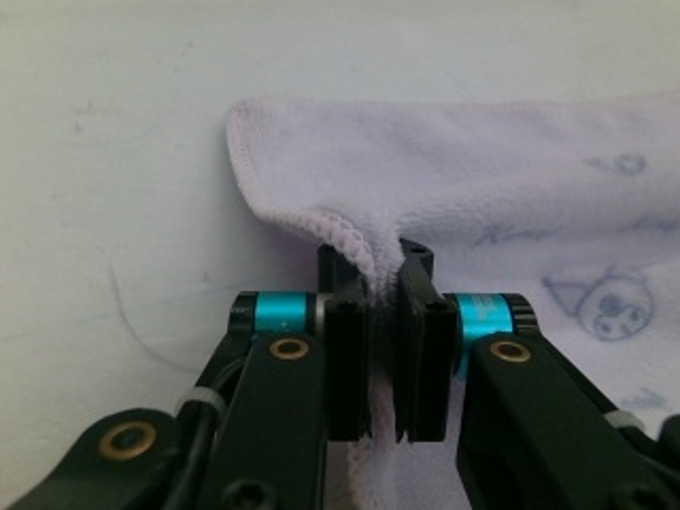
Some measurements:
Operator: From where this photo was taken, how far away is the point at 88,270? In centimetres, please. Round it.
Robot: 12 cm
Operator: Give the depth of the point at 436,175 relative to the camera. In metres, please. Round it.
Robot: 0.14 m
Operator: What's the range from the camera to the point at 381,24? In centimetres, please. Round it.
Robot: 22 cm
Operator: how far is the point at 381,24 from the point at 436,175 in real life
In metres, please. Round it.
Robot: 0.12 m
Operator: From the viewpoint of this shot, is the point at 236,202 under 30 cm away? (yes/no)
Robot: yes
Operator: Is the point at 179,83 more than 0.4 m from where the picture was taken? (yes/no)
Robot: no
